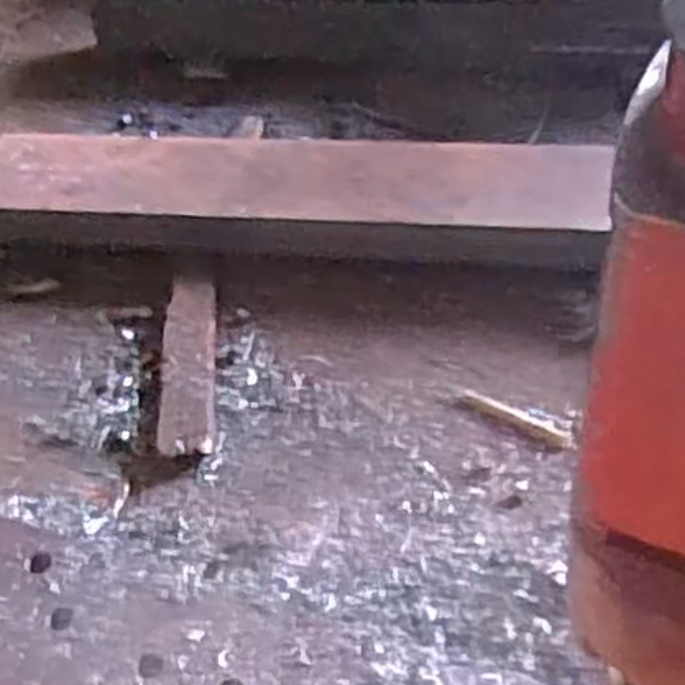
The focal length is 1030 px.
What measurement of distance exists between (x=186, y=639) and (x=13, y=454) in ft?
1.358

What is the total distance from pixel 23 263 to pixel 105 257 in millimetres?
117

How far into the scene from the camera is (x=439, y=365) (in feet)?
4.346

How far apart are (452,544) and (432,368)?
28.0 cm

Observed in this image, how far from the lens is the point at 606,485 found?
40.7 cm

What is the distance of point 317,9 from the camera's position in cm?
177.8

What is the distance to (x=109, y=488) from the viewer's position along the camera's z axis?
1.170 metres

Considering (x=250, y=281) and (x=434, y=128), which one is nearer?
(x=250, y=281)

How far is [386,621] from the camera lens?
3.353ft

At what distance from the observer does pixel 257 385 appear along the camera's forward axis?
1291 millimetres

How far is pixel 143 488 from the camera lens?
1.170 meters

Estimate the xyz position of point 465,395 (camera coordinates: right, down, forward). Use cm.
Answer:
(14.9, 6.6, 127.8)

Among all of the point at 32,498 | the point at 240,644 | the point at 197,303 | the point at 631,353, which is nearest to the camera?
the point at 631,353

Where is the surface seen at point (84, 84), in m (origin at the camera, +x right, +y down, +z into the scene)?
(-0.448, -0.445, 1.781)

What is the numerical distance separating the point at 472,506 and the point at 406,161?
0.541 metres

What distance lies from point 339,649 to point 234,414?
1.379 ft

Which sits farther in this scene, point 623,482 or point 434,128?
point 434,128

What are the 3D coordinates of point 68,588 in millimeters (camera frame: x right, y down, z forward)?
(-266, 240, 963)

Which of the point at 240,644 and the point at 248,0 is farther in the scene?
the point at 248,0

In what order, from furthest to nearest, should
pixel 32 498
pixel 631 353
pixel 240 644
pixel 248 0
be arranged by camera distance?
pixel 248 0, pixel 32 498, pixel 240 644, pixel 631 353

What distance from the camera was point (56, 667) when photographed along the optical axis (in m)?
0.898

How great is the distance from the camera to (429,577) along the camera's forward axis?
1.071 m

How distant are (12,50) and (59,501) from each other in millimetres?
1243
